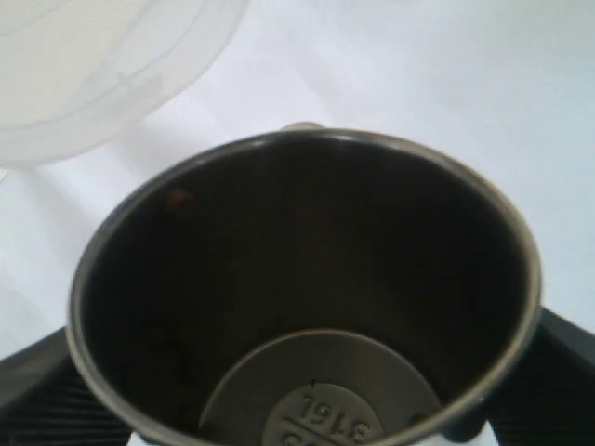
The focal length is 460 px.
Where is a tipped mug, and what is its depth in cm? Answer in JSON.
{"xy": [307, 279], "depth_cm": 13.2}
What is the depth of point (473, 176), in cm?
9.4
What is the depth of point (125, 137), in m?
0.405
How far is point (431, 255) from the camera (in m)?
0.108
